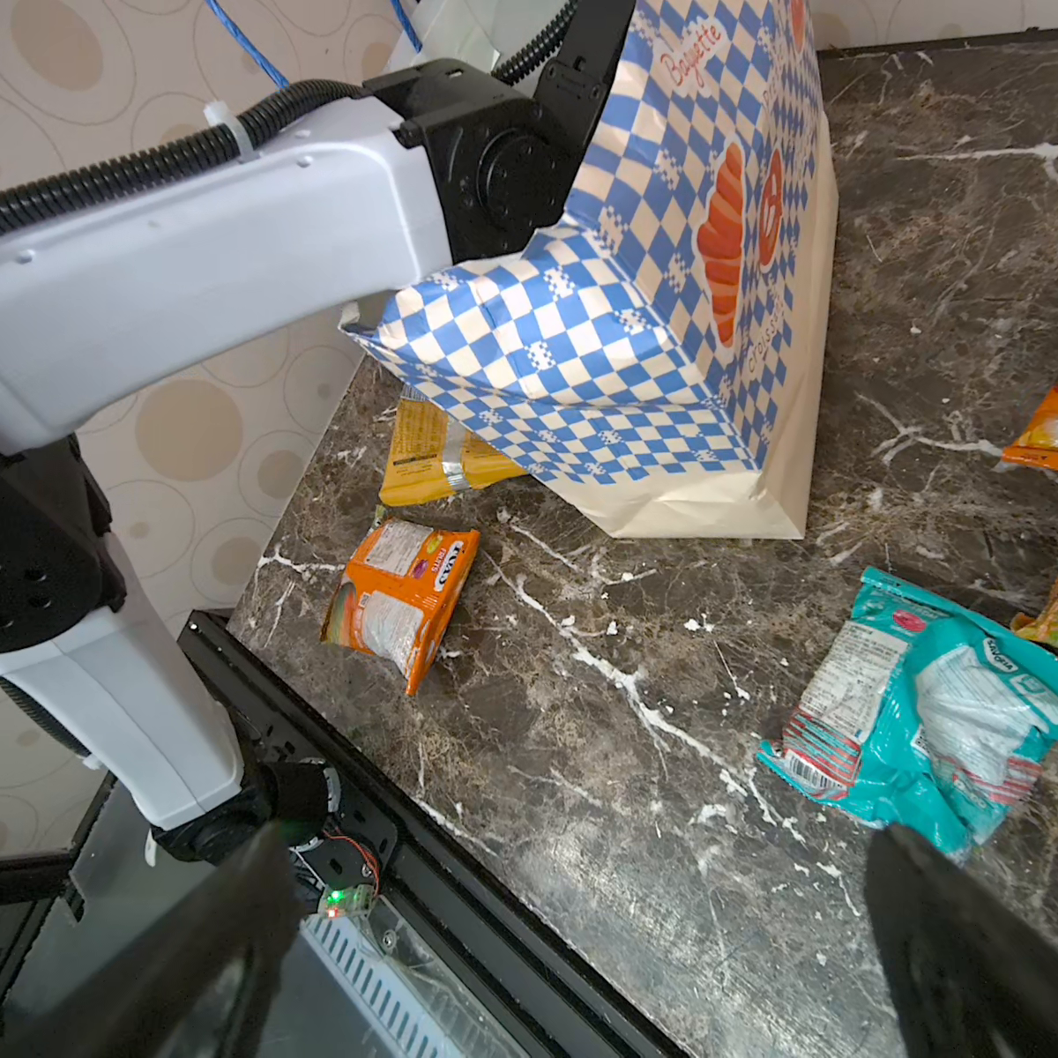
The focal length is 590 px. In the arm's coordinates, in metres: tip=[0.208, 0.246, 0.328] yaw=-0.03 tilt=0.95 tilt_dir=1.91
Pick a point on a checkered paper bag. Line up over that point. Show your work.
Checkered paper bag: at (612, 350)
Where the gripper would land: (823, 815)
Error right in the image ≈ -0.031 m
Error up in the image ≈ 0.165 m
Image right, in the arm's axes = (cos(yaw), sin(yaw)) = (cos(-0.03), sin(-0.03)) = (1.000, -0.030)
Image up, in the arm's axes = (-sin(yaw), cos(yaw)) = (0.030, 1.000)
Move = error right × image right + error up × image up = -0.031 × (1.000, -0.030) + 0.165 × (0.030, 1.000) = (-0.026, 0.166) m
New position = tip + move = (0.208, 0.246) + (-0.026, 0.166) = (0.182, 0.412) m
Distance to move = √((-0.026)² + 0.166²) = 0.168 m
Lined up before the move (within 0.02 m)? 0.168 ≥ 0.02, so no
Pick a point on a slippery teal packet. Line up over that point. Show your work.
Slippery teal packet: at (964, 721)
Where the gripper would land: (823, 815)
Error right in the image ≈ 0.080 m
Error up in the image ≈ 0.044 m
Image right, in the arm's axes = (cos(yaw), sin(yaw)) = (cos(-0.03), sin(-0.03)) = (1.000, -0.030)
Image up, in the arm's axes = (-sin(yaw), cos(yaw)) = (0.030, 1.000)
Move = error right × image right + error up × image up = 0.080 × (1.000, -0.030) + 0.044 × (0.030, 1.000) = (0.081, 0.042) m
New position = tip + move = (0.208, 0.246) + (0.081, 0.042) = (0.289, 0.288) m
Distance to move = √(0.081² + 0.042²) = 0.091 m
Lined up before the move (within 0.02 m)? 0.091 ≥ 0.02, so no
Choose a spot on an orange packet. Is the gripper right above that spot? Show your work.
Orange packet: at (400, 585)
Where the gripper would land: (823, 815)
Error right in the image ≈ -0.315 m
Error up in the image ≈ 0.163 m
Image right, in the arm's axes = (cos(yaw), sin(yaw)) = (cos(-0.03), sin(-0.03)) = (1.000, -0.030)
Image up, in the arm's axes = (-sin(yaw), cos(yaw)) = (0.030, 1.000)
Move = error right × image right + error up × image up = -0.315 × (1.000, -0.030) + 0.163 × (0.030, 1.000) = (-0.310, 0.172) m
New position = tip + move = (0.208, 0.246) + (-0.310, 0.172) = (-0.102, 0.418) m
Distance to move = √((-0.310)² + 0.172²) = 0.355 m
Lined up (within 0.02 m)? 0.355 ≥ 0.02, so no
